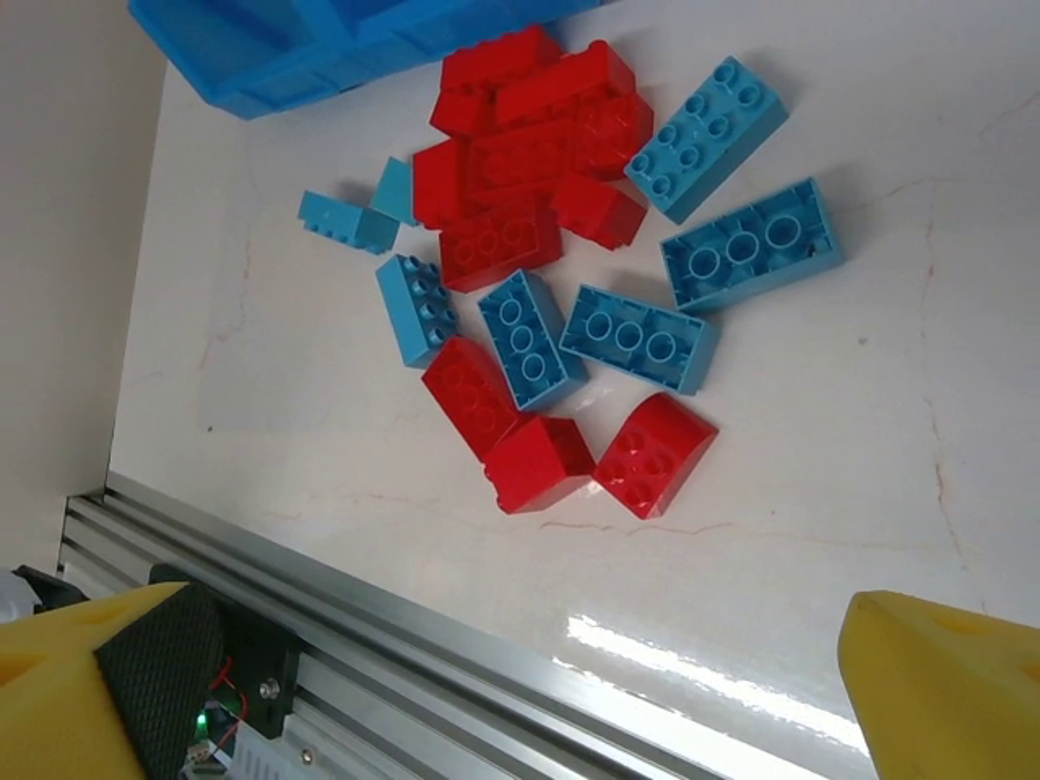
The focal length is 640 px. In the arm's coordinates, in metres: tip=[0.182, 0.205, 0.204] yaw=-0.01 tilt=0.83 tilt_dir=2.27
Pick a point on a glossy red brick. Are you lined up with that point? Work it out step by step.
Glossy red brick: pixel (662, 439)
Where the gripper would land if lowered vertically: (808, 527)
Gap right in the picture ≈ -0.051 m
Gap up in the picture ≈ 0.034 m
Picture right, in the arm's axes = (cos(yaw), sin(yaw)) = (cos(-0.01), sin(-0.01)) = (1.000, -0.010)
Picture up, in the arm's axes = (-sin(yaw), cos(yaw)) = (0.010, 1.000)
Move = gap right × picture right + gap up × picture up = -0.051 × (1.000, -0.010) + 0.034 × (0.010, 1.000) = (-0.051, 0.035) m
Goal = tip + move = (0.182, 0.205) + (-0.051, 0.035) = (0.131, 0.240) m
Distance to move = √((-0.051)² + 0.035²) = 0.062 m
Lined up (within 0.02 m)? 0.062 ≥ 0.02, so no
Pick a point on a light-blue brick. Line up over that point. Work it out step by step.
Light-blue brick: pixel (416, 301)
Where the gripper would land if lowered vertically: (808, 527)
Gap right in the picture ≈ -0.188 m
Gap up in the picture ≈ 0.112 m
Picture right, in the arm's axes = (cos(yaw), sin(yaw)) = (cos(-0.01), sin(-0.01)) = (1.000, -0.010)
Picture up, in the arm's axes = (-sin(yaw), cos(yaw)) = (0.010, 1.000)
Move = gap right × picture right + gap up × picture up = -0.188 × (1.000, -0.010) + 0.112 × (0.010, 1.000) = (-0.187, 0.114) m
Goal = tip + move = (0.182, 0.205) + (-0.187, 0.114) = (-0.005, 0.319) m
Distance to move = √((-0.187)² + 0.114²) = 0.219 m
Already lined up (within 0.02 m)? 0.219 ≥ 0.02, so no
